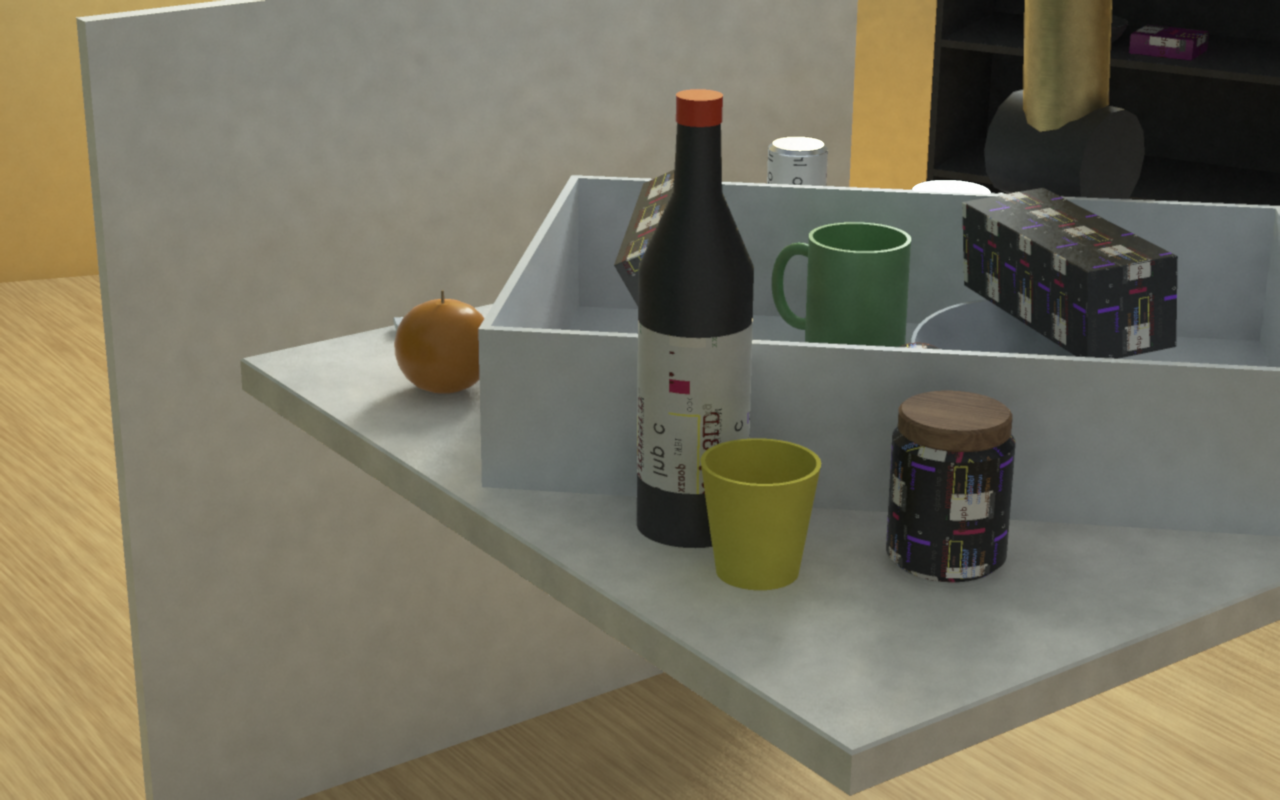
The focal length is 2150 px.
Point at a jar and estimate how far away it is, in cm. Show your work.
Pixel: (950, 486)
Edges: (943, 581), (957, 391)
Size in the image = √((957 - 943)² + (581 - 391)²) = 191 px
True size ≈ 12.5 cm
Distance = focal length · true size / size in the image = 2150 · 12.5 / 191 = 140.7 cm
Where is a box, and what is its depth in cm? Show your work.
Pixel: (1070, 274)
Edges: (1039, 332), (1098, 216)
Size in the image = √((1098 - 1039)² + (332 - 216)²) = 130 px
True size ≈ 10.3 cm
Distance = focal length · true size / size in the image = 2150 · 10.3 / 130 = 170.3 cm
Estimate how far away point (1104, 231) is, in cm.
161.5
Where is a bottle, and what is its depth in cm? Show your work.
Pixel: (691, 334)
Edges: (693, 547), (697, 89)
Size in the image = √((697 - 693)² + (547 - 89)²) = 458 px
True size ≈ 30.6 cm
Distance = focal length · true size / size in the image = 2150 · 30.6 / 458 = 143.6 cm
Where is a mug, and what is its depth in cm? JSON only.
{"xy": [850, 285], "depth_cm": 169.9}
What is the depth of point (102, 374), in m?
3.427
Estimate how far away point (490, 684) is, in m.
2.376
